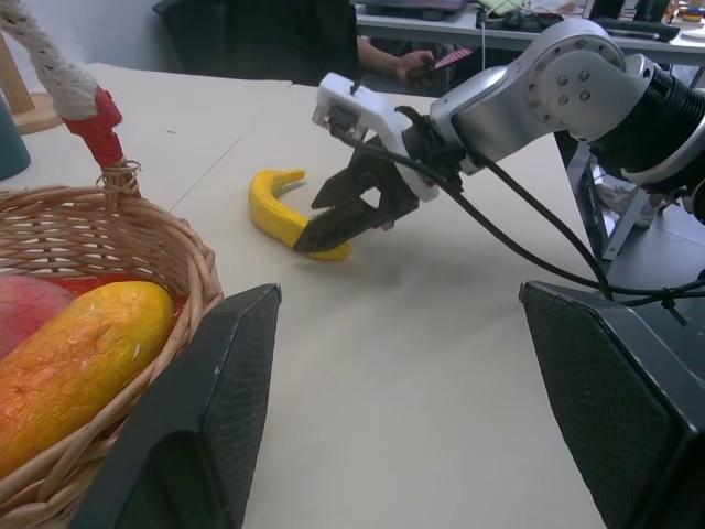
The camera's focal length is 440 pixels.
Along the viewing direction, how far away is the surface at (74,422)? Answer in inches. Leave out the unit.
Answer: 6.2
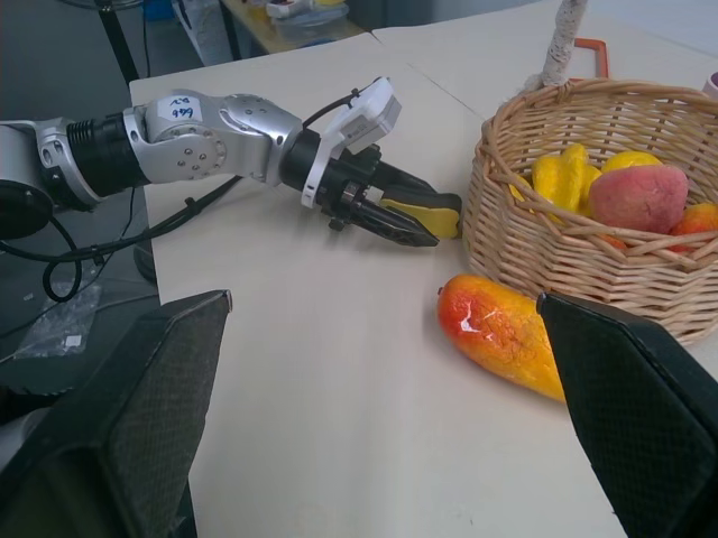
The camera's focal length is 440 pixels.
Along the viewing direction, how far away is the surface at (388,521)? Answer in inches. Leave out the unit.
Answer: 9.3
